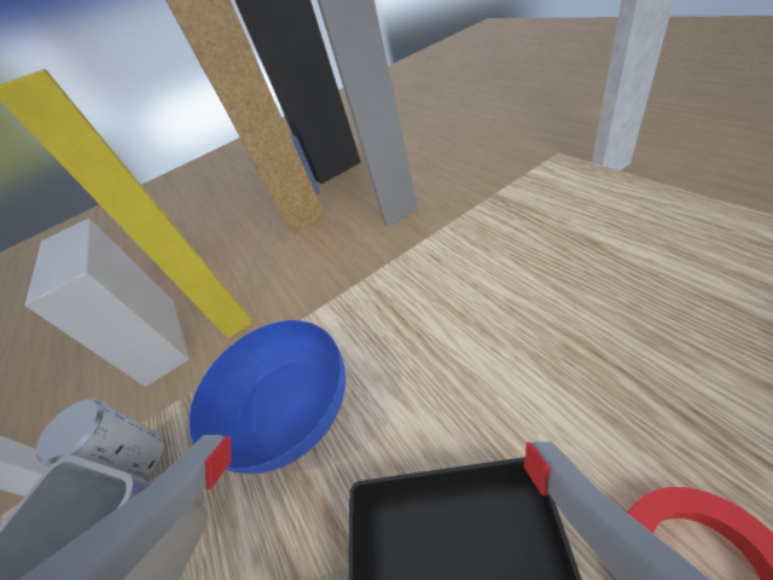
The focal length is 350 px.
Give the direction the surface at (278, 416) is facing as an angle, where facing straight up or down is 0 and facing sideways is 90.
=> Around 0 degrees.
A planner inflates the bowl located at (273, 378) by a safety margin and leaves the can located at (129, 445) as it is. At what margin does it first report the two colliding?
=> Around 78 mm.
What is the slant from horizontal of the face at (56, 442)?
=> Around 0 degrees.
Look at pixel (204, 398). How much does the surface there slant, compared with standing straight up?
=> Around 8 degrees.
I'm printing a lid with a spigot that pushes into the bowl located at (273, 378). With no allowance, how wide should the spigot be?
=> Around 191 mm.
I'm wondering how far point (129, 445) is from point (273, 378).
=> Around 177 mm.
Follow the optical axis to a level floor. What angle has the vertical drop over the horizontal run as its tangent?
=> Around 45 degrees.
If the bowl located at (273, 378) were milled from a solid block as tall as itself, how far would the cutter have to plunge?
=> Around 57 mm.
